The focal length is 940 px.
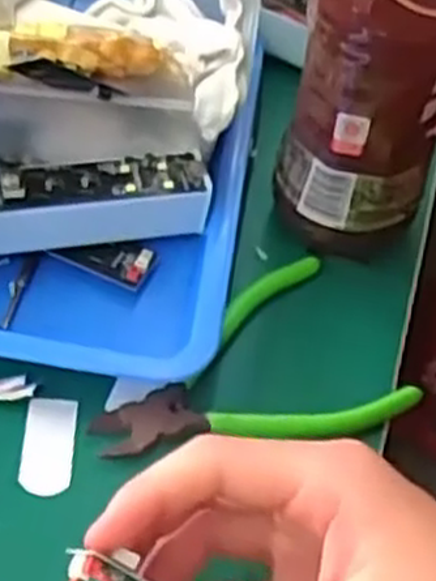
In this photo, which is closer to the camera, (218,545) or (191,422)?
(218,545)

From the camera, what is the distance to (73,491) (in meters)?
0.35

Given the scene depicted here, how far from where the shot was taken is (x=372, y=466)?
28.1cm

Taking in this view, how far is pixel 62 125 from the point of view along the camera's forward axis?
1.325ft

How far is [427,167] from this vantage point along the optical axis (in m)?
0.38

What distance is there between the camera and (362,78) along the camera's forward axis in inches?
13.15

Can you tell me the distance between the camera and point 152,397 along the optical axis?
1.189ft

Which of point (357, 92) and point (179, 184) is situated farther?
point (179, 184)

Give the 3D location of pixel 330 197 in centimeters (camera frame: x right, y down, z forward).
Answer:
(4.5, -3.8, 38.5)

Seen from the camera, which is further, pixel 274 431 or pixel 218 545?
pixel 274 431

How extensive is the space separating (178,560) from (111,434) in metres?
0.07

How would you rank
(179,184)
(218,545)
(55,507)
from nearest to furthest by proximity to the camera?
(218,545) → (55,507) → (179,184)

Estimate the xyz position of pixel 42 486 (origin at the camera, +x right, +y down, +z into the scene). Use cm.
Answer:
(-6.5, 7.2, 34.6)

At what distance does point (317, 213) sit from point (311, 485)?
0.490 ft

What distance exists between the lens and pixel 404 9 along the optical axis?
0.31 meters

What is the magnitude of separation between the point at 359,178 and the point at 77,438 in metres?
0.15

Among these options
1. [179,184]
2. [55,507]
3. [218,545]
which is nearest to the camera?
[218,545]

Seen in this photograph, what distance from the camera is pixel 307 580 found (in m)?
0.30

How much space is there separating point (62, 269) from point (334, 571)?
0.18 metres

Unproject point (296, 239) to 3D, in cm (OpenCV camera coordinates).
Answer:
(3.4, -2.2, 41.5)

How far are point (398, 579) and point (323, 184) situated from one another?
0.558 ft

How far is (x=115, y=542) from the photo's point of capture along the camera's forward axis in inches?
10.63

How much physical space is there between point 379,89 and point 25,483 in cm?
19.3
